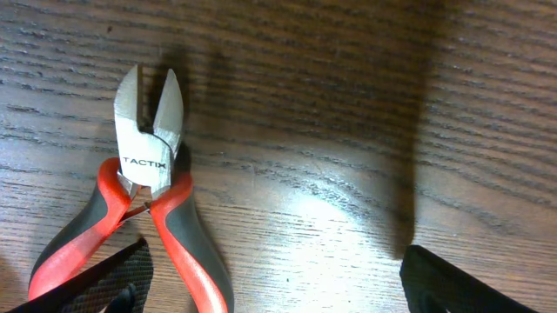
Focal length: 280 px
Looking at the image, is the pliers near [144, 168] situated on the gripper's left or right?
Left.

In the picture from the camera on the wrist, what's the up/down difference between the pliers near [144, 168] and the gripper's direction line?
0.038 metres up.

